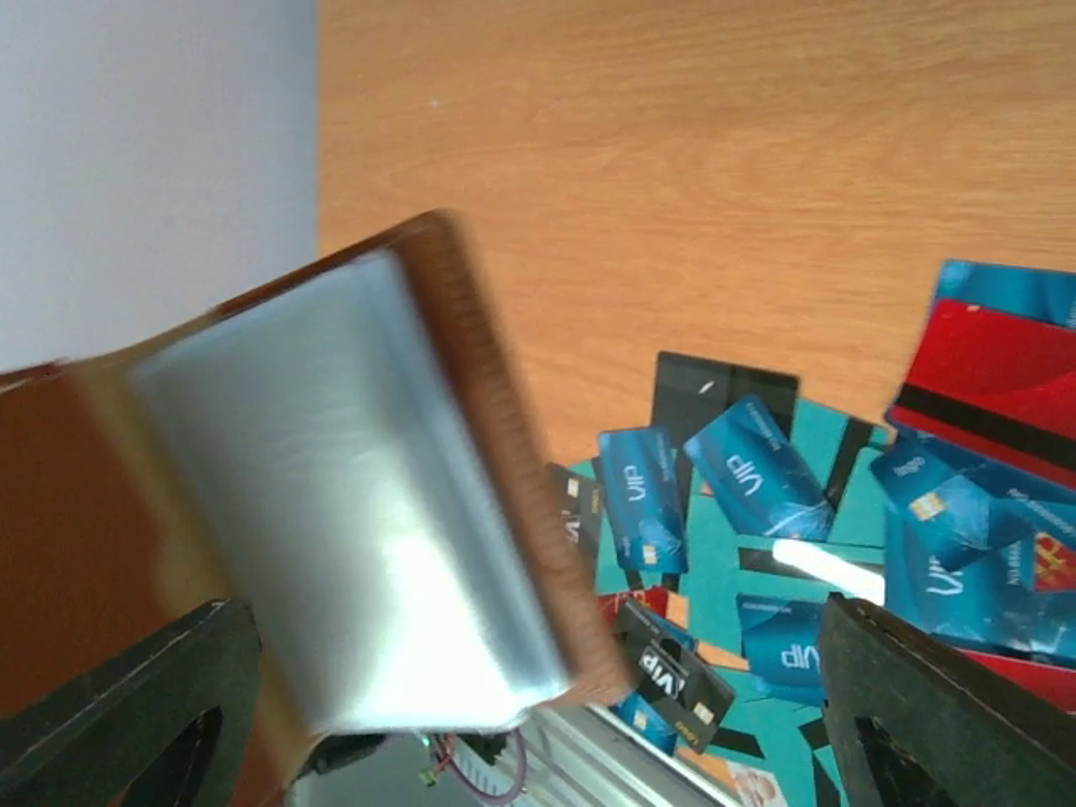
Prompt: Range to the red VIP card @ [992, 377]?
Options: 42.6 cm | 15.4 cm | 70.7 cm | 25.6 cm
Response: 25.6 cm

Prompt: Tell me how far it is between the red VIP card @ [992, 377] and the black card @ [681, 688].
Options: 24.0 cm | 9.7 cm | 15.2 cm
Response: 24.0 cm

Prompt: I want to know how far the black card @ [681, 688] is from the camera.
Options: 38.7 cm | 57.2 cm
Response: 38.7 cm

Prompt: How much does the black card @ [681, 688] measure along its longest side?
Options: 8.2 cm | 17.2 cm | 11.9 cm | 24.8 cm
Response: 8.2 cm

